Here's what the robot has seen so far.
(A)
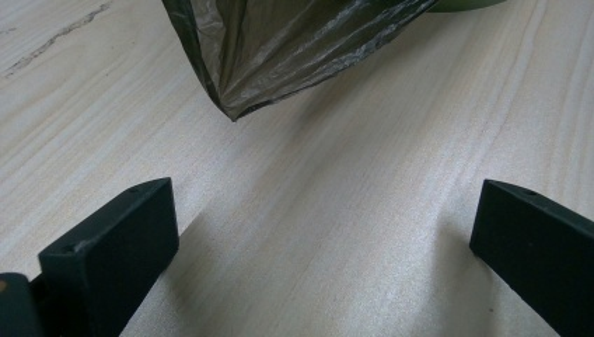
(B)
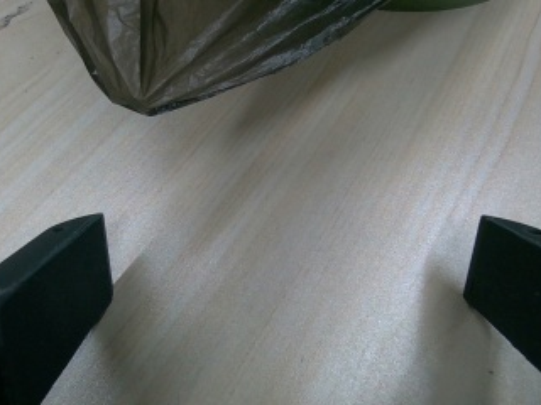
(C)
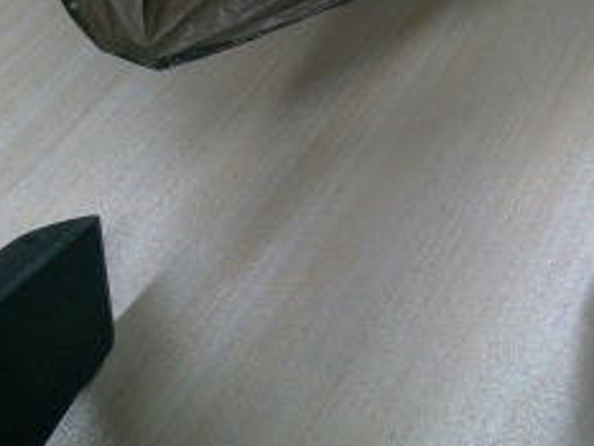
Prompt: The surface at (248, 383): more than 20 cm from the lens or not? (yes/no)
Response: No

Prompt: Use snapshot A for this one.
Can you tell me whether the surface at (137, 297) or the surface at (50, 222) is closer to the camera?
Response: the surface at (137, 297)

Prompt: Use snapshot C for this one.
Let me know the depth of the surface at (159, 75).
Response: Roughly 12.4 cm.

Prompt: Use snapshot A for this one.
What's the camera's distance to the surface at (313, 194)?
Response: Its depth is about 10.6 cm.

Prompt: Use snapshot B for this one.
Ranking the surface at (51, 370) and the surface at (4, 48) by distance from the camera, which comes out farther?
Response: The surface at (4, 48) is the farther one.

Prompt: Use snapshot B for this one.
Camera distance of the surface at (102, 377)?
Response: Approximately 8.8 cm.

